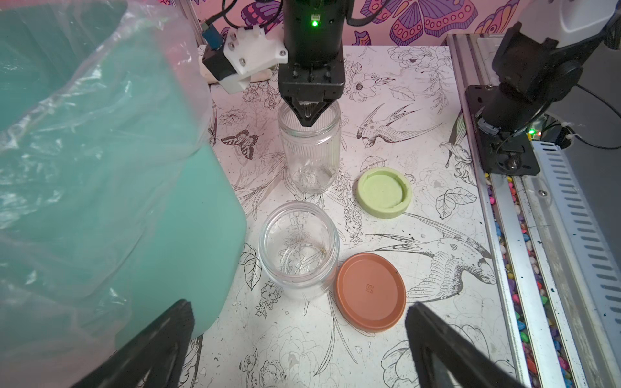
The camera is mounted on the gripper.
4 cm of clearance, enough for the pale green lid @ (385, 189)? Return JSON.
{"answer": false}
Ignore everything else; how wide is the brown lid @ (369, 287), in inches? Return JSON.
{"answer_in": 3.2}
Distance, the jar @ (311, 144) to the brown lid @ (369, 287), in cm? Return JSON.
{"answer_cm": 18.0}
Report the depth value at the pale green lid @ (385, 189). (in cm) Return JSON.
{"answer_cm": 34.0}
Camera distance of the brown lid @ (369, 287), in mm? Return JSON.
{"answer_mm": 262}
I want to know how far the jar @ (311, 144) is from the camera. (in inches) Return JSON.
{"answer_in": 11.0}
